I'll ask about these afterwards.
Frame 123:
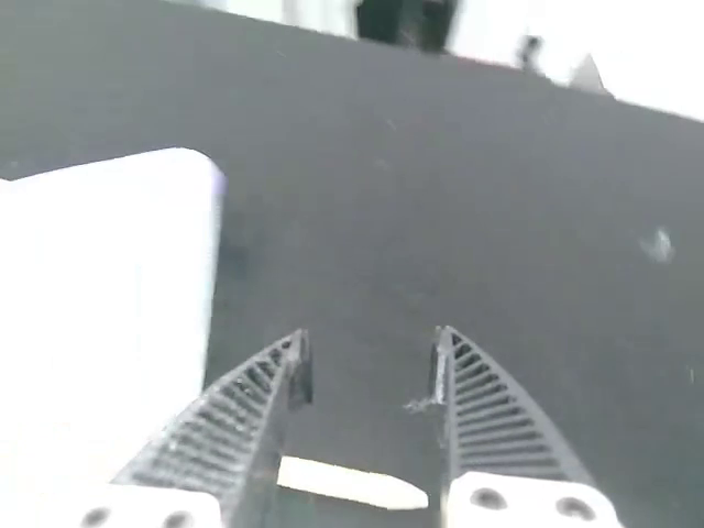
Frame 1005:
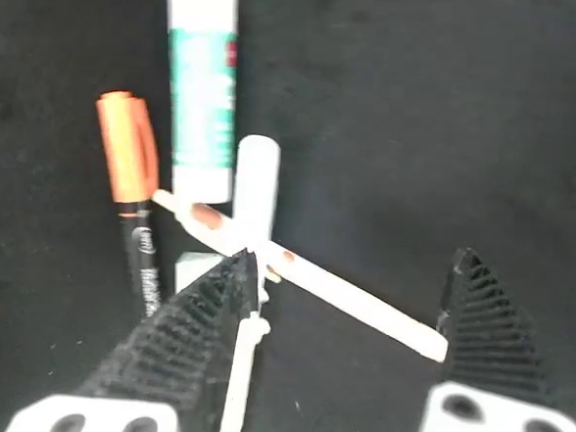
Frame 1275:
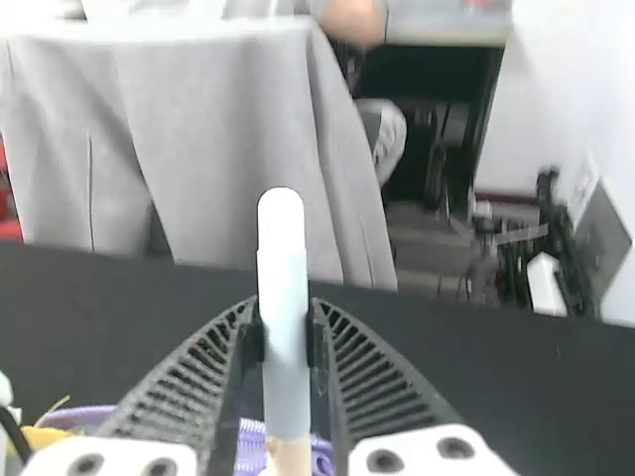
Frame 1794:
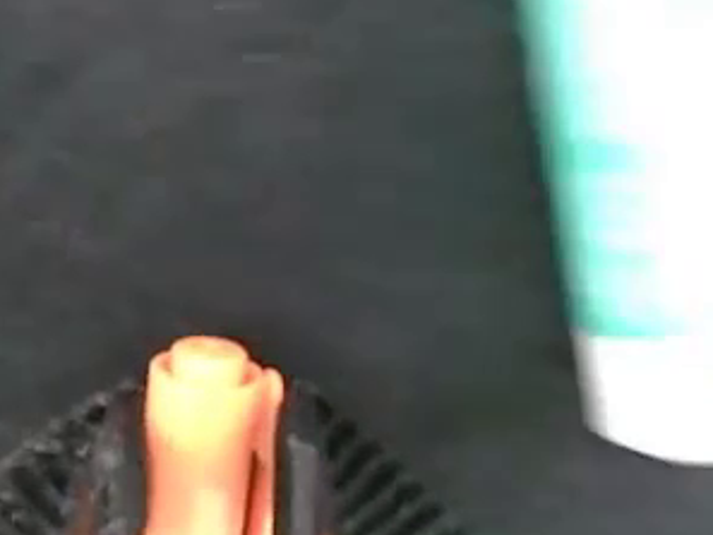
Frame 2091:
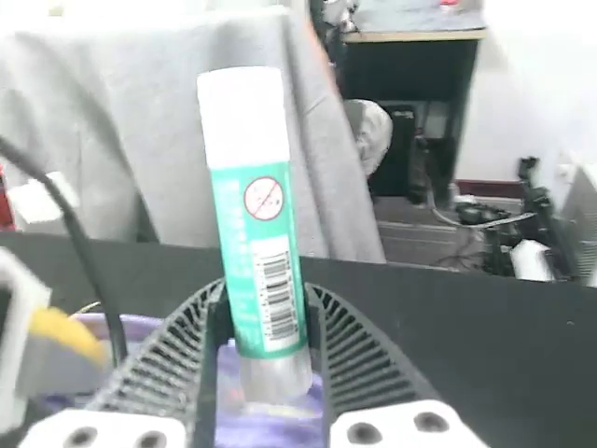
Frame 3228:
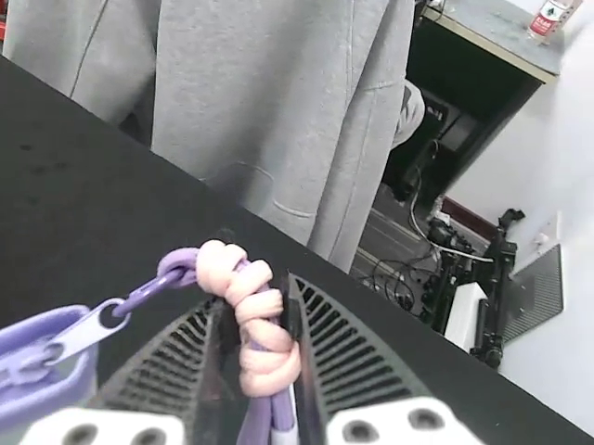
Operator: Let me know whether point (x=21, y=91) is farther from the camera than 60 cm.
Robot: Nope.
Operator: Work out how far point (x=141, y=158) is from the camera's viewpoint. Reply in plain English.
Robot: Point (x=141, y=158) lies at roughly 43.7 cm from the camera.
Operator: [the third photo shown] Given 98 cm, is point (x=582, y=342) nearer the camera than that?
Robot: Yep.
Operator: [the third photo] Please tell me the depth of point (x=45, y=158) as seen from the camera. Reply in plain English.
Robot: Along the camera's viewing axis, point (x=45, y=158) is 60.2 cm out.
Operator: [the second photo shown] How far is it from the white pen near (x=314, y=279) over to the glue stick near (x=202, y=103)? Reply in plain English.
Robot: Taking depth into account, the white pen near (x=314, y=279) and the glue stick near (x=202, y=103) are 8.3 cm apart.
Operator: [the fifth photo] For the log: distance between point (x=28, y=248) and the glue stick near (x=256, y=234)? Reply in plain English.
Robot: Measured in 3D, the distance from point (x=28, y=248) to the glue stick near (x=256, y=234) is 51.7 cm.
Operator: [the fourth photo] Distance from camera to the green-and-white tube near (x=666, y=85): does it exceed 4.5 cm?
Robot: Yep.
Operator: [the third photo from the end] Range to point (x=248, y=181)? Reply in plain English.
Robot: Along the camera's viewing axis, point (x=248, y=181) is 11.9 cm out.
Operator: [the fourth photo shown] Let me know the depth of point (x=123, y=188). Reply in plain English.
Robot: The distance from the camera to point (x=123, y=188) is 11.8 cm.
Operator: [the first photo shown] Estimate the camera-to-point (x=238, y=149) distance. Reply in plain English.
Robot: The estimated depth of point (x=238, y=149) from the camera is 30.3 cm.
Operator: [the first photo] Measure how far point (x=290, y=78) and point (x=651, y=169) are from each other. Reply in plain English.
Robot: Point (x=651, y=169) lies at a distance from point (x=290, y=78) of about 24.7 cm.
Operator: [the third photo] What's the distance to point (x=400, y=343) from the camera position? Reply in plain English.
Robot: Point (x=400, y=343) sits 42.3 cm from the camera.
